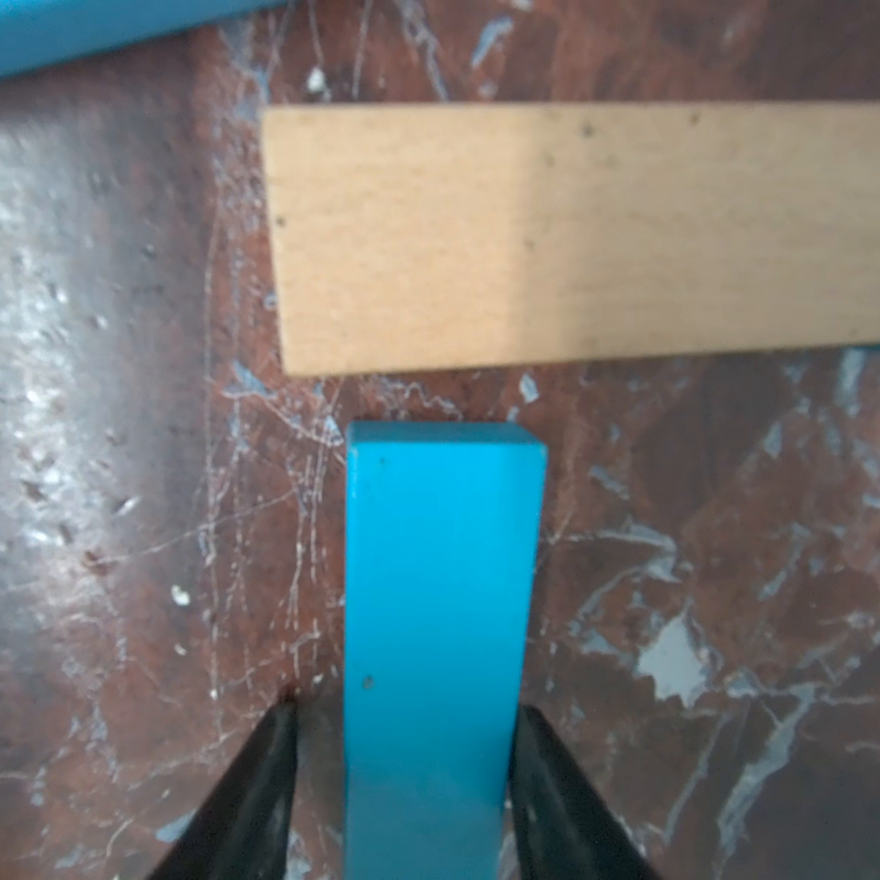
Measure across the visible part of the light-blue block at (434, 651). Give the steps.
Physical span ≈ 2.9 cm
Endpoints: (345, 650), (523, 652)
Span in pixels = sqrt((523 - 345)^2 + (652 - 650)^2) = 178 px
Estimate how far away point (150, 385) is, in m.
0.077
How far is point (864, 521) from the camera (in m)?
0.100
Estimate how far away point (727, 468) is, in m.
0.093
